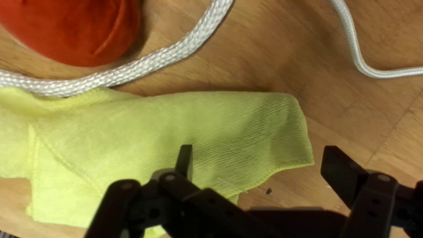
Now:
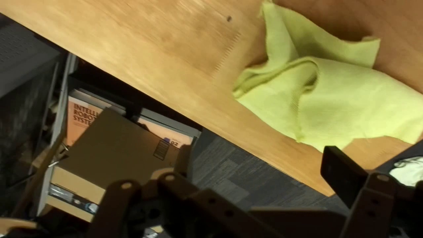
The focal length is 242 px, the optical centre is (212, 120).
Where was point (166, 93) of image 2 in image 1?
out of view
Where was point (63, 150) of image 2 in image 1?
out of view
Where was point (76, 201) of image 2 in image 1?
out of view
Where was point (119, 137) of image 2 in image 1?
out of view
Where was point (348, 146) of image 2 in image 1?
out of view
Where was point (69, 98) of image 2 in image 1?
out of view
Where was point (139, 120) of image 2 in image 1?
out of view
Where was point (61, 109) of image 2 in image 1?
out of view
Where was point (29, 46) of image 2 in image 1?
out of view
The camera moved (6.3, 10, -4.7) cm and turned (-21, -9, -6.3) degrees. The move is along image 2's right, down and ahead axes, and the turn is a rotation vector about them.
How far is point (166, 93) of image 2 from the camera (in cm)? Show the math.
Match in image 1: out of view, so can't triangulate
Depth ~ 33.6 cm
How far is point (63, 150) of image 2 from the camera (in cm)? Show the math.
Match in image 1: out of view, so can't triangulate
Depth ~ 139.6 cm
